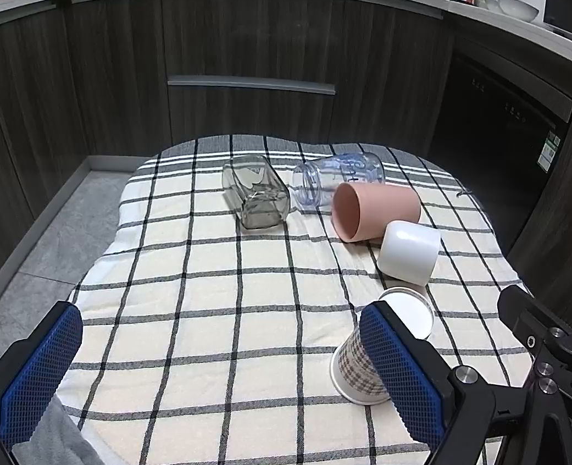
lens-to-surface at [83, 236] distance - 100.8 cm
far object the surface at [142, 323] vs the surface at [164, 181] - The surface at [164, 181]
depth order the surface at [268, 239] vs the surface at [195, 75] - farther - The surface at [195, 75]
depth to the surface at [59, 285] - 84.6 cm
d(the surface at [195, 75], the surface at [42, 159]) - 61.1 cm
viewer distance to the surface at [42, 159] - 89.1 cm
